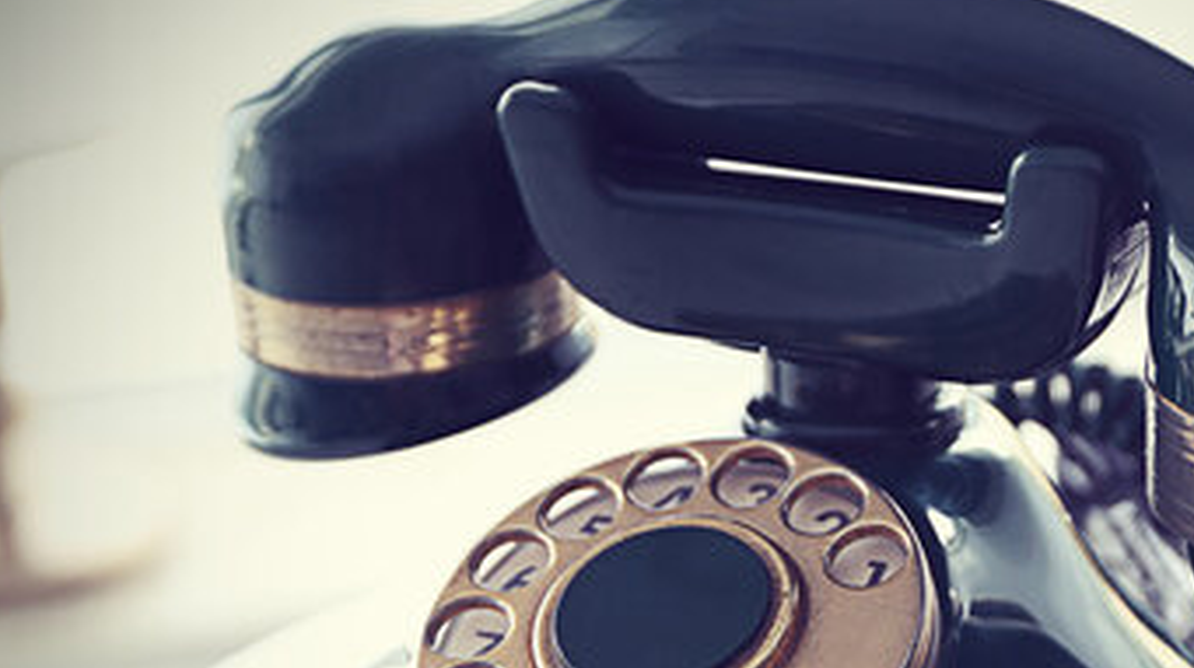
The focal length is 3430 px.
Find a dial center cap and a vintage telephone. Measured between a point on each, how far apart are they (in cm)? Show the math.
Dial center cap: at (663, 610), depth ≈ 54.6 cm
Vintage telephone: at (880, 526), depth ≈ 55.7 cm
Offset in the image plane ≈ 3.7 cm
Depth offset = 55.7 − 54.6 = 1.1 cm
Straight-line distance = √(offset in the image plane² + depth offset²) = √(3.7² + 1.1²) = 3.9 cm
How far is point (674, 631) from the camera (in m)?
0.542
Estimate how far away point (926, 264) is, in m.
0.536
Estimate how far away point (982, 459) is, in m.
0.577
